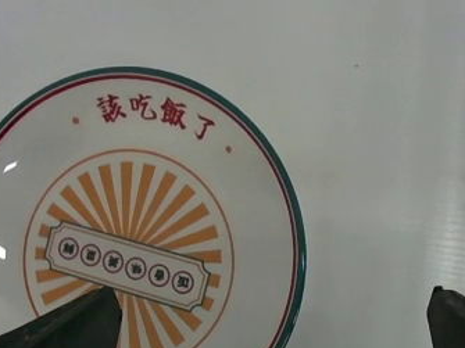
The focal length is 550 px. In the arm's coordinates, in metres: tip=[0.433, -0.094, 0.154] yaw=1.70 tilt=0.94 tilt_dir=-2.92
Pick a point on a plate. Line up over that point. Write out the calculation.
Plate: at (125, 178)
Going straight down, the gripper lands at: (314, 285)
Gap right in the image: about -0.103 m
Gap up in the image: about 0.060 m
Image right, in the arm's axes = (cos(yaw), sin(yaw)) = (cos(1.70), sin(1.70)) = (-0.129, 0.992)
Image up, in the arm's axes = (-sin(yaw), cos(yaw)) = (-0.992, -0.129)
Move = gap right * image right + gap up * image up = -0.103 * (-0.129, 0.992) + 0.060 * (-0.992, -0.129) = (-0.046, -0.110) m
New position = tip + move = (0.433, -0.094) + (-0.046, -0.110) = (0.387, -0.204) m
Length of the move = sqrt((-0.046)^2 + (-0.110)^2) = 0.119 m
Lined up already (within 0.02 m)? 0.119 >= 0.02, so no
